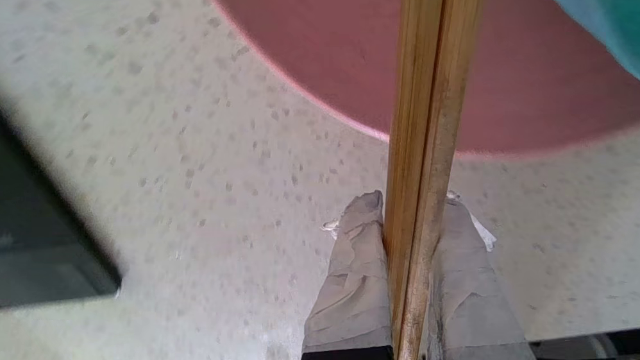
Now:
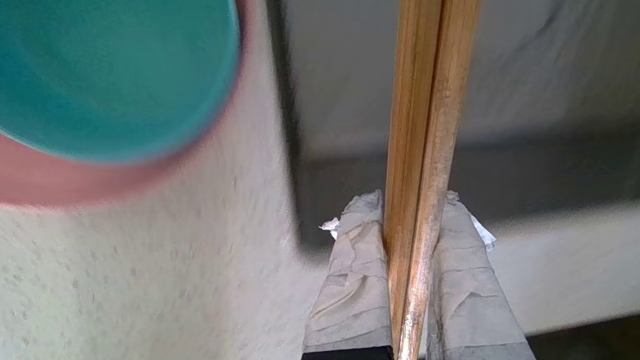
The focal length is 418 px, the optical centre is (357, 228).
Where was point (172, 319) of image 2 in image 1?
[521, 266]
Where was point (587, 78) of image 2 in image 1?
out of view
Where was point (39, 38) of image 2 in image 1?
out of view
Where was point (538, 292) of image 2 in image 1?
out of view
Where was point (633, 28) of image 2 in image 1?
out of view
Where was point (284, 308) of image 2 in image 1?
out of view
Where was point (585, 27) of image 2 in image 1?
out of view
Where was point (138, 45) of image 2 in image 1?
out of view
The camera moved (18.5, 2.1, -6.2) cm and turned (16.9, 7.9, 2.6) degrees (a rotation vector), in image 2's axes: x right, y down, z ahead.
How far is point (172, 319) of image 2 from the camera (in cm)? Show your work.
Same point in image 1: (521, 266)
Lens distortion: small
With the camera's turn undone = (521, 266) rotated by (-16.9, -7.9, -2.6) degrees = (471, 386)
Disparity in x = 471 - 172 = 299 px
Pixels from centre = 471 - 357 = 114 px
Depth = (focal length × move right - pixels from centre × move ahead) / disparity = (418 × 18.5 - 114 × (-6.2)) / 299 = (7733 - (-706.8)) / 299 = 8439.8 / 299 = 28.2 cm
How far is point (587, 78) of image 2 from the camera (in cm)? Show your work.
Same point in image 1: out of view, so can't triangulate
Depth ≈ 36.3 cm
